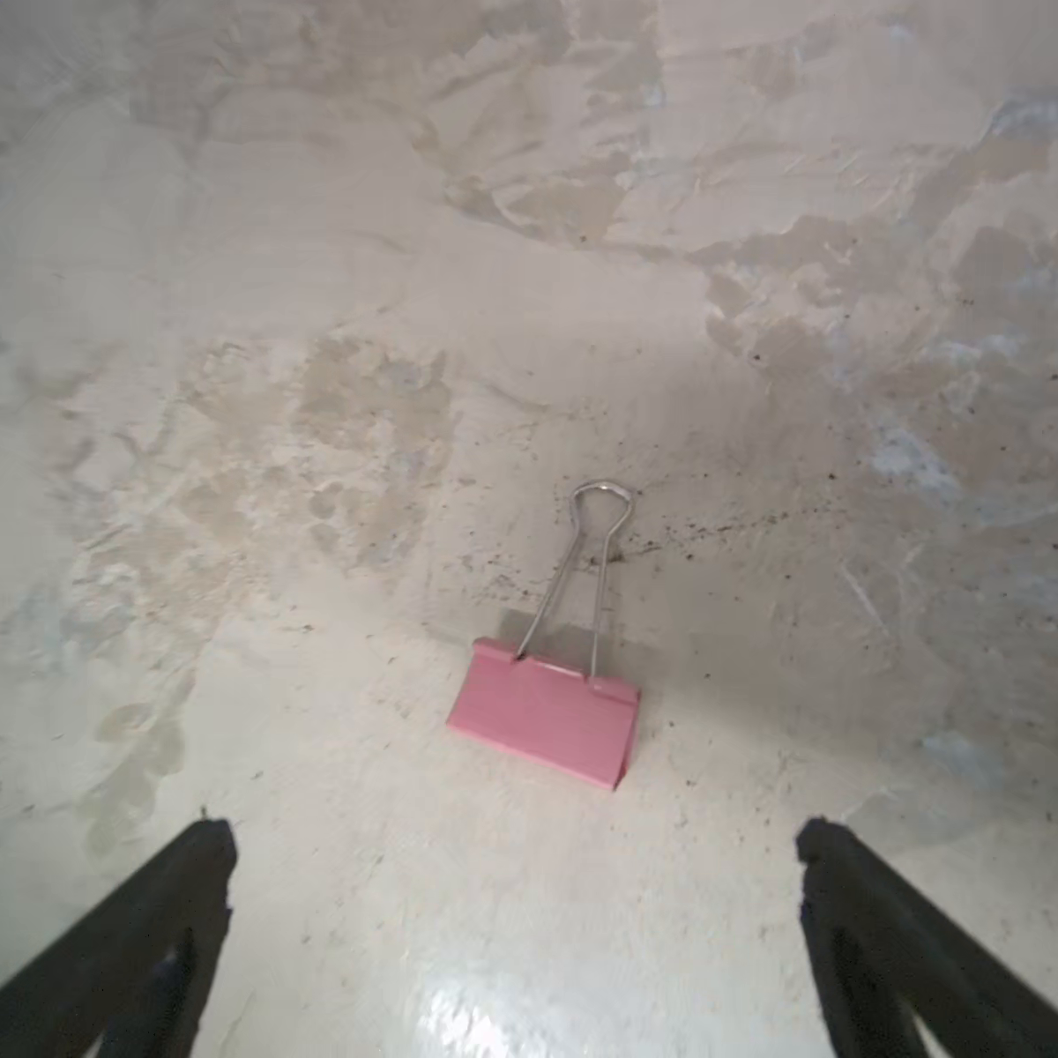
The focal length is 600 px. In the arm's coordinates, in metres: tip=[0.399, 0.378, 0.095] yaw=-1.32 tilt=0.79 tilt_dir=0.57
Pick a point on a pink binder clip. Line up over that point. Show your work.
Pink binder clip: at (547, 723)
Spot straight below the gripper: (605, 791)
Error right in the image ≈ -0.016 m
Error up in the image ≈ 0.019 m
Image right, in the arm's axes = (cos(yaw), sin(yaw)) = (cos(-1.32), sin(-1.32)) = (0.248, -0.969)
Image up, in the arm's axes = (-sin(yaw), cos(yaw)) = (0.969, 0.248)
Move = error right · image right + error up · image up = -0.016 · (0.248, -0.969) + 0.019 · (0.969, 0.248) = (0.014, 0.020) m
Target = tip + move = (0.399, 0.378) + (0.014, 0.020) = (0.413, 0.398) m
Length of the move = √(0.014² + 0.020²) = 0.024 m
Lined up before moving (within 0.02 m)? 0.024 ≥ 0.02, so no
